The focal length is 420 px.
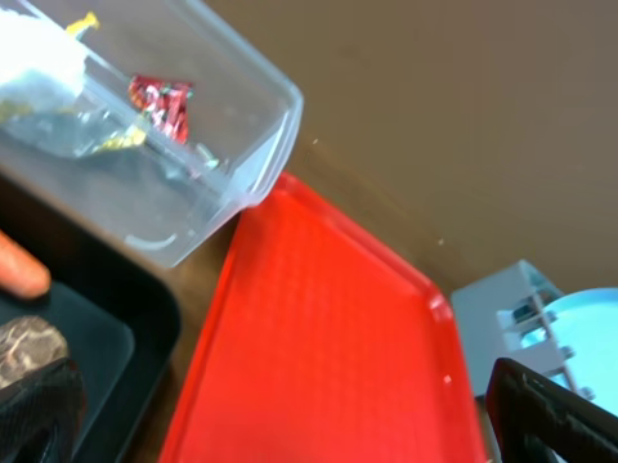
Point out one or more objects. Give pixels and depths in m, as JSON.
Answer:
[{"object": "red wrapper", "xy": [162, 104], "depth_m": 0.359}]

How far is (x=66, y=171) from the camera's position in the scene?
276mm

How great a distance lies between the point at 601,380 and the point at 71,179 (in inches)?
22.56

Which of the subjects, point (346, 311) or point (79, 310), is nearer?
point (79, 310)

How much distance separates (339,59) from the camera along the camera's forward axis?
20.77 inches

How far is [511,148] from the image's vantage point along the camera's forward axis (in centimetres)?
57.9

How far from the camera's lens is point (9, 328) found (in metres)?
0.180

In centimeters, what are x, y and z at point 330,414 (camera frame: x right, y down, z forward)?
(1.6, 13.6, 30.9)

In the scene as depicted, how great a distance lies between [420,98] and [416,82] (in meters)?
0.022

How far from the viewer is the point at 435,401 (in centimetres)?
41.1

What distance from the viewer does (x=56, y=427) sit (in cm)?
8.2

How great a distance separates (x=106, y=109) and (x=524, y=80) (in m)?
0.503

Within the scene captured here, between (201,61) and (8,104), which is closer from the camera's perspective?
(8,104)

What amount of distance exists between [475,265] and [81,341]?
634 millimetres

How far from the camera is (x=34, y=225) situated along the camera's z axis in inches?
8.29

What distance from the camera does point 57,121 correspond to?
0.252m

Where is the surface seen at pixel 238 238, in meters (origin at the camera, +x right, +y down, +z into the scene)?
(-0.057, 0.006, 0.338)

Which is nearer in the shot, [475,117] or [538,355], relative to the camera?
[538,355]
